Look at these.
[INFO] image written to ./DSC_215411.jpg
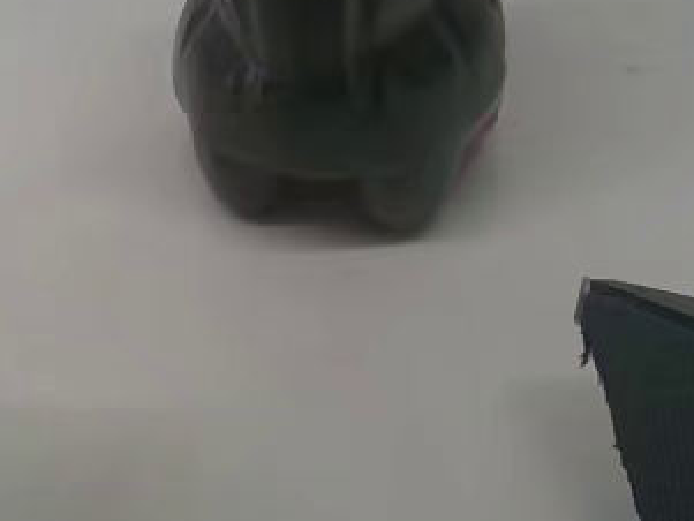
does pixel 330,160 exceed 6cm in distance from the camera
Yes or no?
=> yes
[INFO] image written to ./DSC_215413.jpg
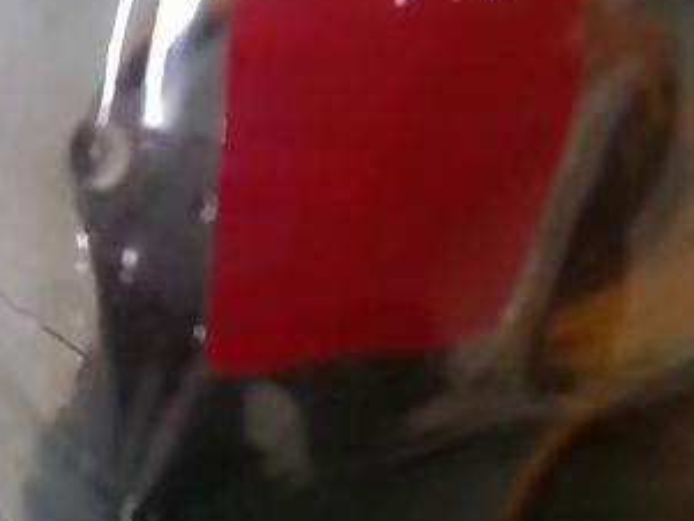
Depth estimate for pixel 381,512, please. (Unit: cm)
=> Seen from the camera, pixel 381,512 lies at a depth of 7cm.
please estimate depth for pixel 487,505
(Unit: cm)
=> Pixel 487,505 has a depth from the camera of 7cm.
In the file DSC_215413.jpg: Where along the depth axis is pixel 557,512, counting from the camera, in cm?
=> Seen from the camera, pixel 557,512 lies at a depth of 7cm.
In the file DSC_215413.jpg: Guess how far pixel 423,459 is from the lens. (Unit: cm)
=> The distance between the lens and pixel 423,459 is 7cm.
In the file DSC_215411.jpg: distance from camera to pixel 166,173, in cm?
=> Pixel 166,173 is at a depth of 16cm.
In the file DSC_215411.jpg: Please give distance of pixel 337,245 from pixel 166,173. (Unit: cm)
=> As the crow flies, pixel 337,245 to pixel 166,173 is 3cm.
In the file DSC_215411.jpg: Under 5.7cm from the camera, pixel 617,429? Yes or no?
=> no
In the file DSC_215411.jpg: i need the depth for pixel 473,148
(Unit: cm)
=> Pixel 473,148 has a depth from the camera of 16cm.
